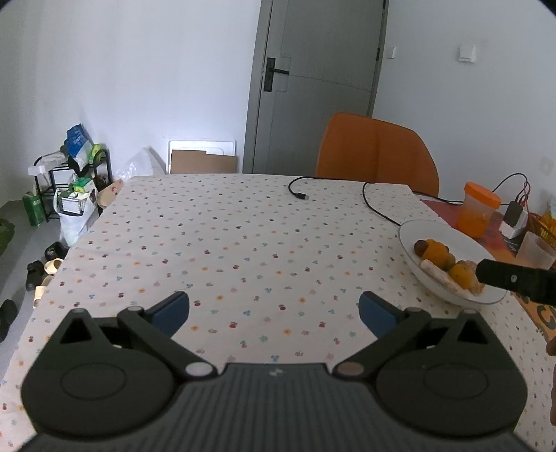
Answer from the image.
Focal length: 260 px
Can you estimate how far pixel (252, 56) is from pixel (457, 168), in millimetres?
approx. 1346 millimetres
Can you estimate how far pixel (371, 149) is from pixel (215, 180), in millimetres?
approx. 548 millimetres
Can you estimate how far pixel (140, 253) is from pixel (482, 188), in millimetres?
approx. 693 millimetres
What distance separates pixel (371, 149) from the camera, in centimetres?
approx. 79.2 centimetres
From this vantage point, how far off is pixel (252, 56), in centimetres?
approx. 136.4 centimetres
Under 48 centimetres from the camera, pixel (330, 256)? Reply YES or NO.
YES
